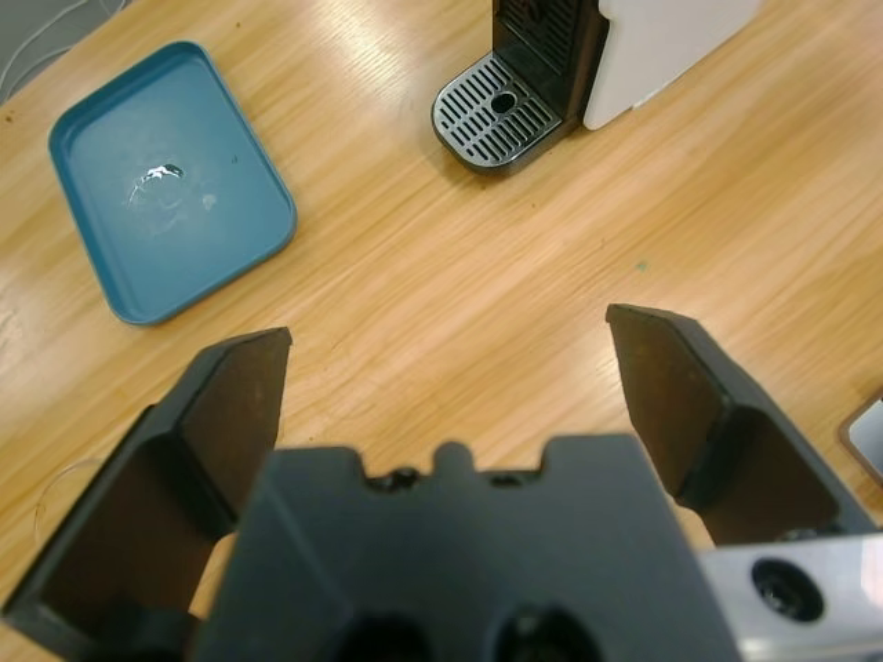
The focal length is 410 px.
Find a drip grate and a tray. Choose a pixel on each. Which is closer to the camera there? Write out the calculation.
Drip grate: pixel (497, 113), depth ≈ 30.7 cm
Tray: pixel (167, 181), depth ≈ 35.2 cm
Comparison: 30.7 < 35.2
Answer: drip grate
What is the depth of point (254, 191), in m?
0.34
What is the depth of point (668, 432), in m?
0.09
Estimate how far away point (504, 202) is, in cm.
32.2
